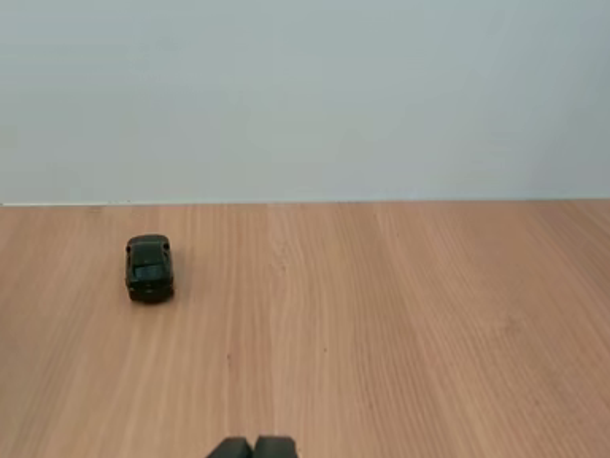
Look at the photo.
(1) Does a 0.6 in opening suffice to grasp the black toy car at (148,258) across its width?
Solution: no
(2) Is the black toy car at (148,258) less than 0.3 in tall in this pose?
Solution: no
